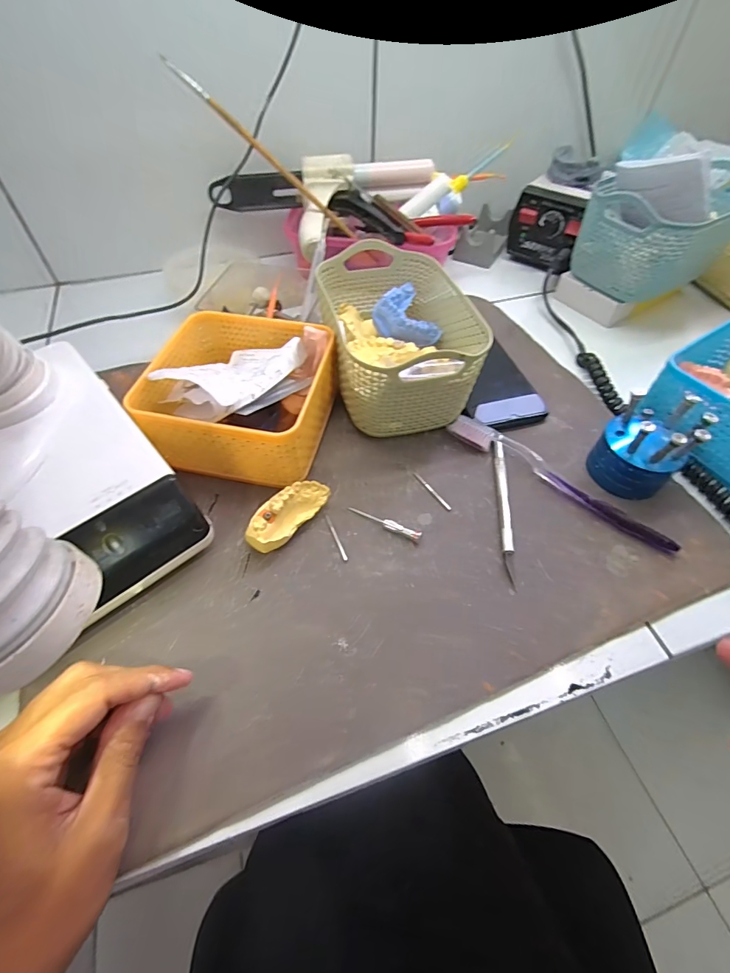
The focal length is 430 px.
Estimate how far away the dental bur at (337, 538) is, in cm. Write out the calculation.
Edge pixels: (326, 515), (347, 562)
Physical size across the view ≈ 3.8 cm
Size in the image = √((347 - 326)² + (562 - 515)²) = 51 px
Depth = focal length · physical size / size in the image = 430 · 3.8 / 51 = 32.0 cm
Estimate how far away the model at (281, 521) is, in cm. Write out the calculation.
Edge pixels: (249, 547), (318, 481)
Physical size across the view ≈ 6.8 cm
Size in the image = √((318 - 249)² + (547 - 481)²) = 95 px
Depth = focal length · physical size / size in the image = 430 · 6.8 / 95 = 30.8 cm
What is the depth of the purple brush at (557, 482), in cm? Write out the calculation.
Edge pixels: (455, 421), (680, 550)
Physical size across the view ≈ 20.7 cm
Size in the image = √((680 - 455)² + (550 - 421)²) = 259 px
Depth = focal length · physical size / size in the image = 430 · 20.7 / 259 = 34.4 cm
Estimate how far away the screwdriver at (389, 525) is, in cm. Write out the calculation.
Edge pixels: (348, 509), (421, 539)
Physical size across the view ≈ 5.8 cm
Size in the image = √((421 - 348)² + (539 - 509)²) = 79 px
Depth = focal length · physical size / size in the image = 430 · 5.8 / 79 = 31.6 cm
